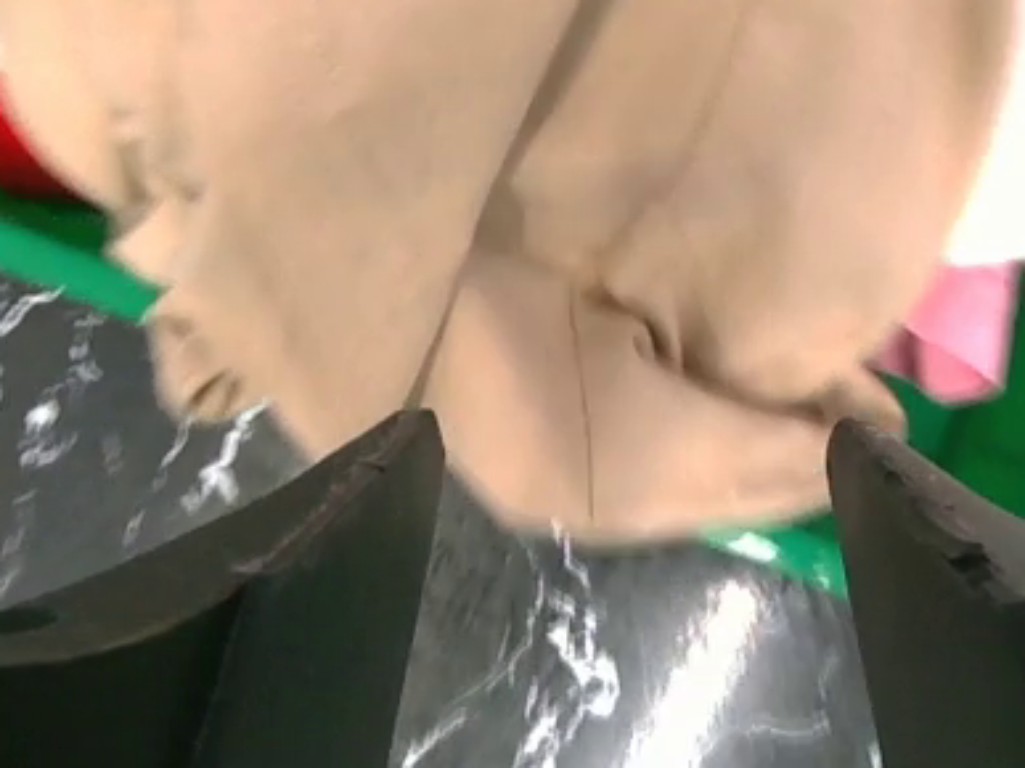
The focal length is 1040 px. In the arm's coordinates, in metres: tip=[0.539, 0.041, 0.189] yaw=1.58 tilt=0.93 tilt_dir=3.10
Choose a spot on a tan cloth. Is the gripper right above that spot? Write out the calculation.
Tan cloth: at (512, 41)
Where the gripper would land: (612, 425)
Offset right in the picture: about -0.019 m
Offset up in the picture: about 0.065 m
Picture right, in the arm's axes = (cos(yaw), sin(yaw)) = (cos(1.58), sin(1.58)) = (-0.009, 1.000)
Picture up, in the arm's axes = (-sin(yaw), cos(yaw)) = (-1.000, -0.009)
Move = offset right * picture right + offset up * picture up = -0.019 * (-0.009, 1.000) + 0.065 * (-1.000, -0.009) = (-0.065, -0.020) m
New position = tip + move = (0.539, 0.041) + (-0.065, -0.020) = (0.474, 0.021) m
Distance to move = sqrt((-0.065)^2 + (-0.020)^2) = 0.068 m
Lined up (within 0.02 m)? 0.068 >= 0.02, so no
